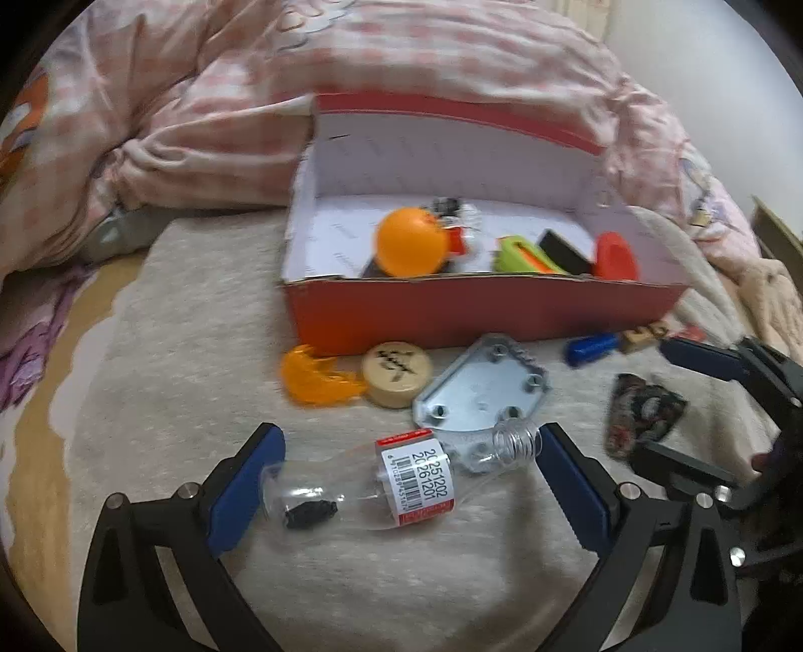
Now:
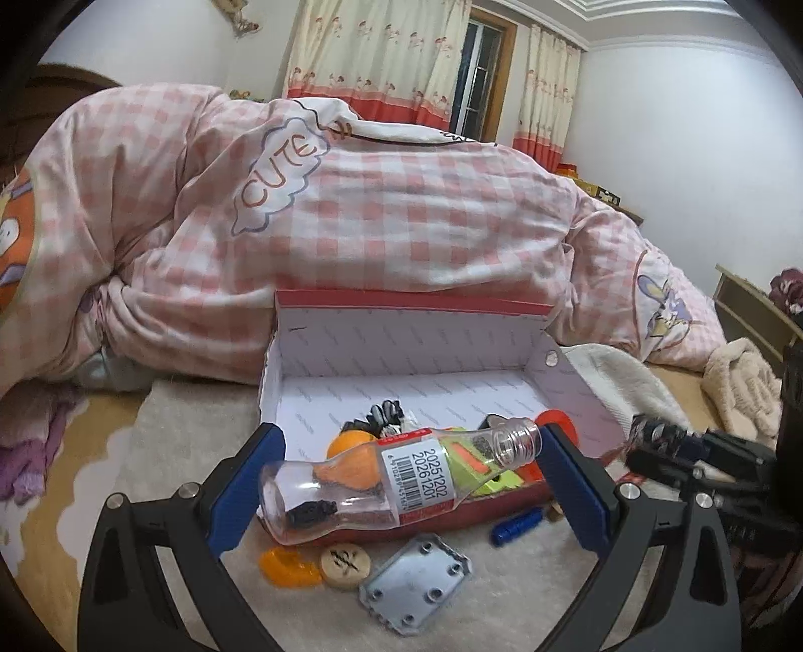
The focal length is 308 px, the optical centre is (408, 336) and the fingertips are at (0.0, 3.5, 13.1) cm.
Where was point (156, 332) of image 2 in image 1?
[177, 159]
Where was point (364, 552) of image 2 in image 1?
[422, 352]
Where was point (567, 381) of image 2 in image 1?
[622, 222]
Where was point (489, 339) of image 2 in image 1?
[540, 171]
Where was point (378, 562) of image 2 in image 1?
[438, 370]
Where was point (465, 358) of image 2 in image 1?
[515, 189]
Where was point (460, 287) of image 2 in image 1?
[514, 104]
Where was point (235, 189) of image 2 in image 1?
[267, 27]
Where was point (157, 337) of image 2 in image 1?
[178, 163]
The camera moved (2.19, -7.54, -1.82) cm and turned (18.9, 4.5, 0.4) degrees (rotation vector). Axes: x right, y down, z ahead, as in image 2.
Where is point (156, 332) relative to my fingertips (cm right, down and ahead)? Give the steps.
In image 1: (177, 159)
Lens distortion: too large to triangulate
Estimated depth ≈ 19.6 cm
Right of the camera ≈ -21.3 cm
Down from the camera ≈ -0.3 cm
Offset = (right, down, depth) - fingertips = (-21.3, -0.3, 19.6) - (0.0, 3.5, 13.1) = (-21.3, -3.8, 6.5) cm
Between the fingers? no
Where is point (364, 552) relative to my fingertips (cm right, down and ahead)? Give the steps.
In image 1: (422, 352)
Lens distortion: too large to triangulate
Estimated depth ≈ 14.8 cm
Right of the camera ≈ -2.6 cm
Down from the camera ≈ 12.8 cm
Offset = (right, down, depth) - fingertips = (-2.6, 12.8, 14.8) - (0.0, 3.5, 13.1) = (-2.6, 9.3, 1.7) cm
Between the fingers? no
